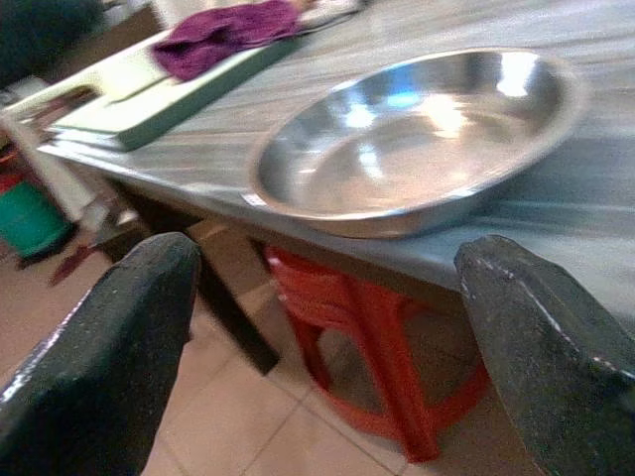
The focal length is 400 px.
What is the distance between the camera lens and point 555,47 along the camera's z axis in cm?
24.9

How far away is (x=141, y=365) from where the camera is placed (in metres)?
0.07

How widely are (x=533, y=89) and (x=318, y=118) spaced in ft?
0.41

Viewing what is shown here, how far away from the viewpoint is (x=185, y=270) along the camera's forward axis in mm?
88

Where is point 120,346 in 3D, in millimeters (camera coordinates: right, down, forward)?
(-30, 17, 61)

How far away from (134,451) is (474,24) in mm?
412

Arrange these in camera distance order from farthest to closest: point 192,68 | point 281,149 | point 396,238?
point 192,68 → point 281,149 → point 396,238

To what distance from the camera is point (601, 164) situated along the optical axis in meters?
0.16

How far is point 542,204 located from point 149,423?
0.15m

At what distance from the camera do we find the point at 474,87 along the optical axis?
23.7 centimetres

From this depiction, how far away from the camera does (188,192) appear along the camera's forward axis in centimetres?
30.6

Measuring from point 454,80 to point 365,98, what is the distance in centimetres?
5.6

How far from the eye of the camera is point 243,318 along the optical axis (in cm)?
93.5

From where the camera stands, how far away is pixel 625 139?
0.16 meters

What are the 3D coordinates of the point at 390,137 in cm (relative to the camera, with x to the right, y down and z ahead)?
(4.4, -5.6, 23.4)

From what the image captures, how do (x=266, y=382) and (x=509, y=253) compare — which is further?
(x=266, y=382)

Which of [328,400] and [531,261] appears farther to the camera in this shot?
[328,400]

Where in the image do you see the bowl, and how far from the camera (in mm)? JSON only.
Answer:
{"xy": [417, 138], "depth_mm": 224}
